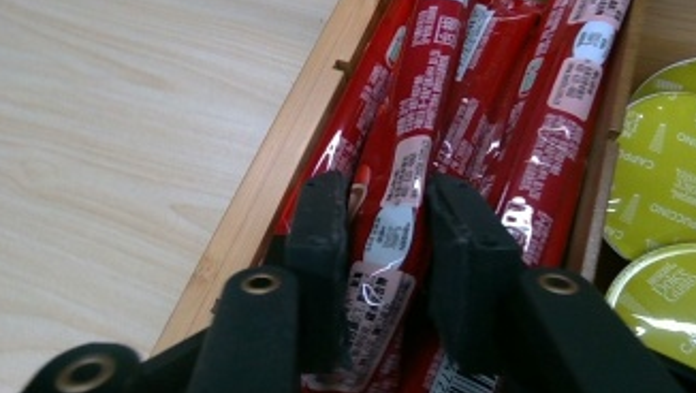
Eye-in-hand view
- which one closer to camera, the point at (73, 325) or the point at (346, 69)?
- The point at (346, 69).
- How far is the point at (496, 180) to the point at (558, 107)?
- 2.3cm.
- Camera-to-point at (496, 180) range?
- 11.5cm.
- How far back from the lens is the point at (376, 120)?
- 12.3cm.
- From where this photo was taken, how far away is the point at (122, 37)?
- 24.4cm.
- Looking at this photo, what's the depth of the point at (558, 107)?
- 11.3cm.
